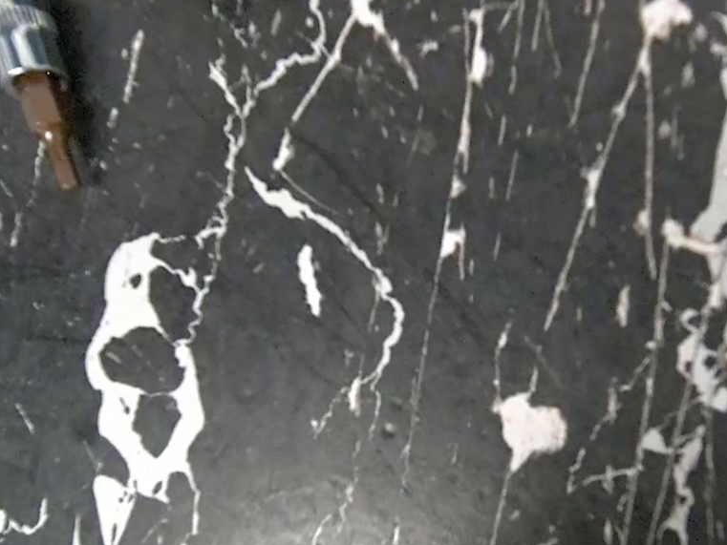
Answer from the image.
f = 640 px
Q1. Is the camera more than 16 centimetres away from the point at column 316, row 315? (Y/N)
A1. N

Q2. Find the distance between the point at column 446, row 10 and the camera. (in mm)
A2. 110

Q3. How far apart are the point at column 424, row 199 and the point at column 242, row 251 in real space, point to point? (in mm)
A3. 34

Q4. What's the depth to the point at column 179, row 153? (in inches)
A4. 5.0

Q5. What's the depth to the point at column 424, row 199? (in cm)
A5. 10.7

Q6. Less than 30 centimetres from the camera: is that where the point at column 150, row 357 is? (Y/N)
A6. Y

